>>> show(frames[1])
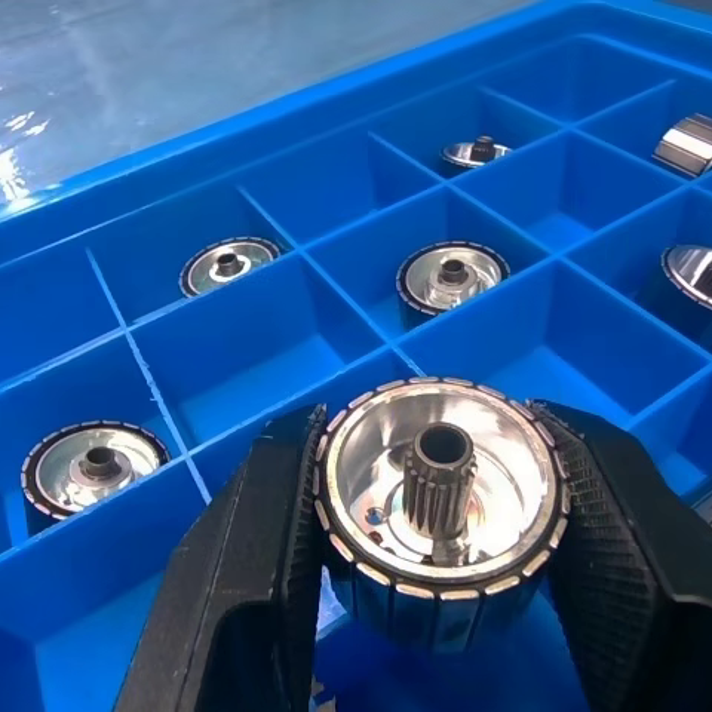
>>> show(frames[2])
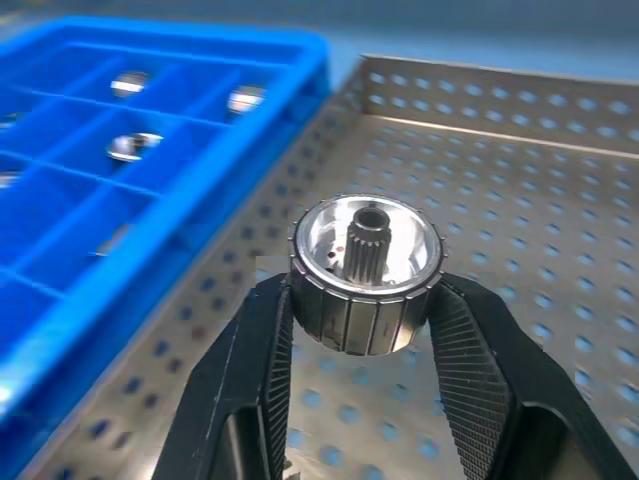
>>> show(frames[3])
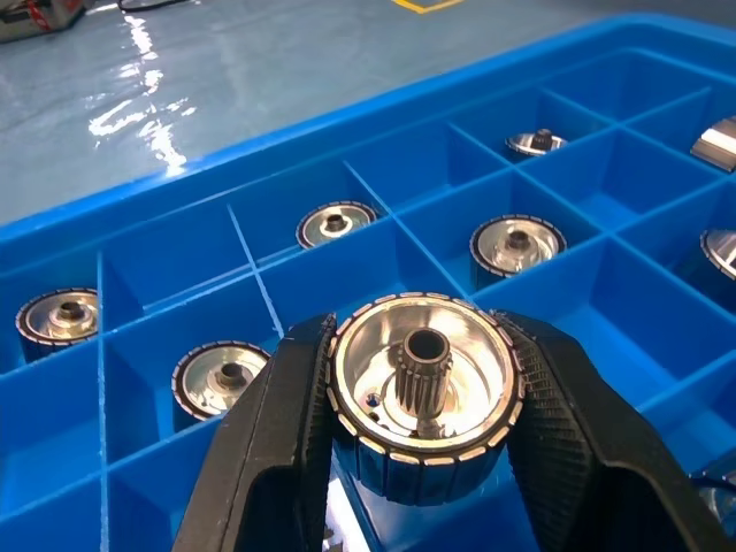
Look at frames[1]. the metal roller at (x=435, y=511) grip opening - 3 centimeters.
